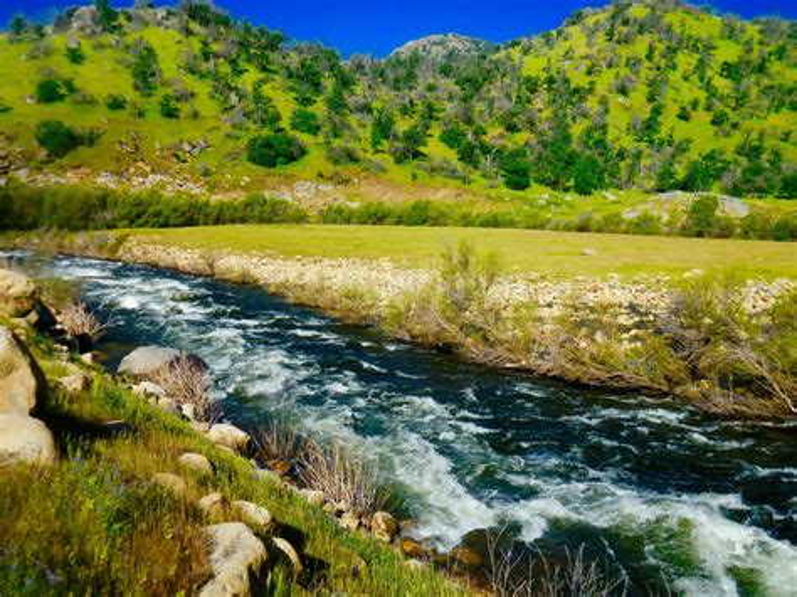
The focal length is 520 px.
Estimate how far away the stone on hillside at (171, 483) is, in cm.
536.7
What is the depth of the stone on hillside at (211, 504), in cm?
502.9
